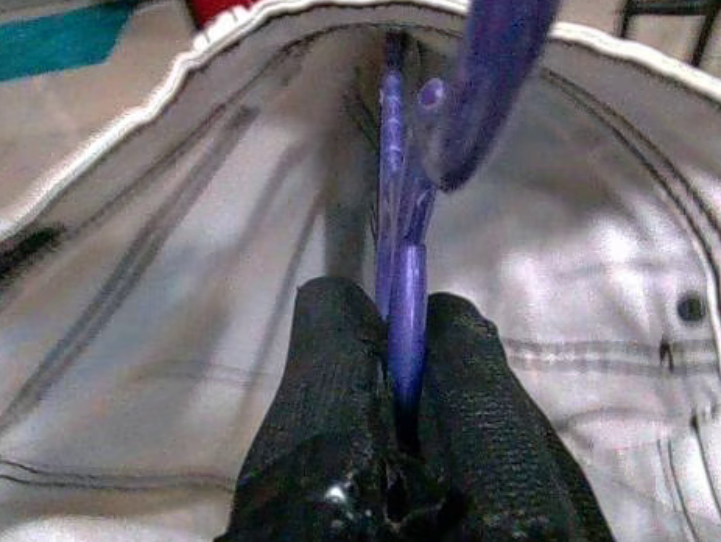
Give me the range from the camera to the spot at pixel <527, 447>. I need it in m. Close to 0.061m.
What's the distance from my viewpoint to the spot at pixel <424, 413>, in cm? Its depth is about 7.0cm.
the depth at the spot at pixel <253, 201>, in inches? The camera is 5.2in from the spot at pixel <253, 201>.
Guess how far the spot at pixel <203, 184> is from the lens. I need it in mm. Its depth is about 122mm.
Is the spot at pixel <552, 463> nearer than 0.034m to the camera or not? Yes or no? No.
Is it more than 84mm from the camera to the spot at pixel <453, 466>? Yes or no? No.
